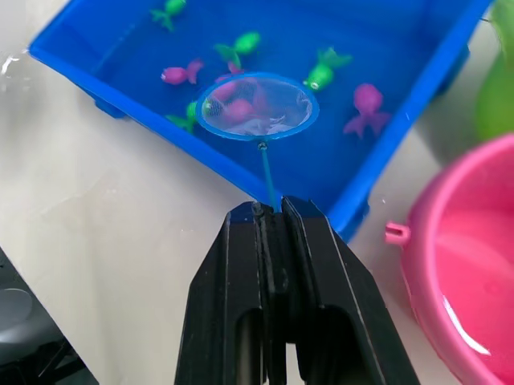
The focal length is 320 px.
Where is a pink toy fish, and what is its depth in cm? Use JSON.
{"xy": [175, 75], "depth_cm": 28.2}
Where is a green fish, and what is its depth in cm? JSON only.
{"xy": [246, 43], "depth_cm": 27.0}
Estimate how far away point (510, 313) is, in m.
0.174
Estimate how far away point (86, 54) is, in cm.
29.0
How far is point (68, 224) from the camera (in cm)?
30.3
